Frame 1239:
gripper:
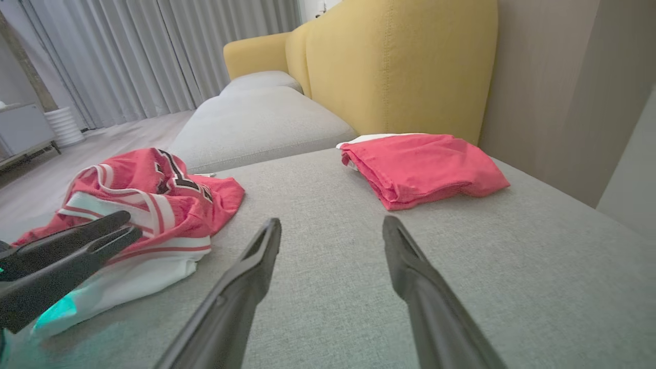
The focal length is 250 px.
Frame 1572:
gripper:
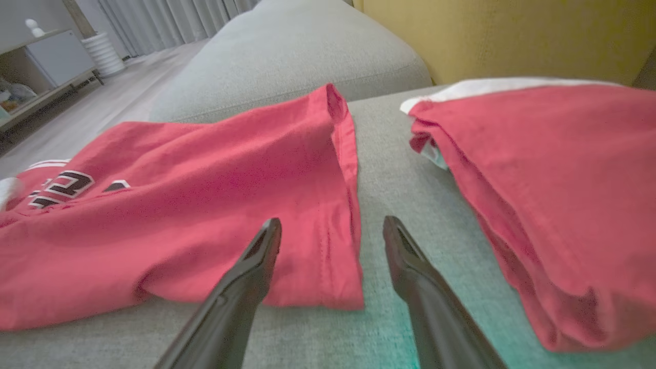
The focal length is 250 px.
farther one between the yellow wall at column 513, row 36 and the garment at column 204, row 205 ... The yellow wall.
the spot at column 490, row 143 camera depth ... 11.2 cm.
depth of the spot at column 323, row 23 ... 61.9 cm.
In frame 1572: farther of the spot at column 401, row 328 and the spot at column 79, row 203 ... The spot at column 79, row 203.
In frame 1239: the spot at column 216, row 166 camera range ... 61.6 cm.
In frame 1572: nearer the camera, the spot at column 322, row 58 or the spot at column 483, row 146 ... The spot at column 483, row 146.
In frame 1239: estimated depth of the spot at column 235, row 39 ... 294.0 cm.
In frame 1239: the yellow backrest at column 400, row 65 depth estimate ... 54.7 cm.
